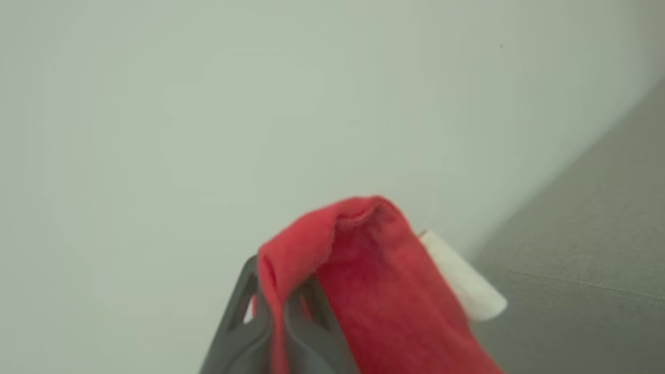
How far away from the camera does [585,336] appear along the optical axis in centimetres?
55.5

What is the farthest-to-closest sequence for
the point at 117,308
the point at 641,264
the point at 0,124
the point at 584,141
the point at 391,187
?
the point at 584,141
the point at 391,187
the point at 641,264
the point at 117,308
the point at 0,124

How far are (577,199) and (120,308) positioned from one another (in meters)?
0.709

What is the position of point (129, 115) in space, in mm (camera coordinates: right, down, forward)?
(-221, -79, 451)

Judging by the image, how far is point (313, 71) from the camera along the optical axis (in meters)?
0.585

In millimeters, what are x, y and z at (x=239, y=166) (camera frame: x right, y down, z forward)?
(-117, -25, 531)

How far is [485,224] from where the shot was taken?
0.792 metres

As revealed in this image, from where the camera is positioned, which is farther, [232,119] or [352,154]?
[352,154]

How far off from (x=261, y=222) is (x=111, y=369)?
0.247m

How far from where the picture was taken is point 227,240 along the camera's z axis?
0.526m

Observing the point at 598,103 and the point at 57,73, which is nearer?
the point at 57,73

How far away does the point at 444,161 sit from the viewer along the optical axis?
731 millimetres

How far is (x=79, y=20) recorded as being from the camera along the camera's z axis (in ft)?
1.372

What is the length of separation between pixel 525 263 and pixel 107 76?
0.611m

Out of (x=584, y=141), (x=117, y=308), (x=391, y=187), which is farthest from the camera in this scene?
(x=584, y=141)

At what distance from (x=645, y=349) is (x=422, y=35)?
1.659 ft

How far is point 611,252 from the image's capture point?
587mm

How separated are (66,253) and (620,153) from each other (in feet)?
2.968

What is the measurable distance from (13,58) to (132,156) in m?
0.145

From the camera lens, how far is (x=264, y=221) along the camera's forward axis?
0.553 meters

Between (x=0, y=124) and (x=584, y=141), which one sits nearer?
(x=0, y=124)

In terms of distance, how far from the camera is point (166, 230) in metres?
0.482

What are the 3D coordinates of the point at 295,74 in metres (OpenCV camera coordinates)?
(-0.048, -0.148, 0.570)
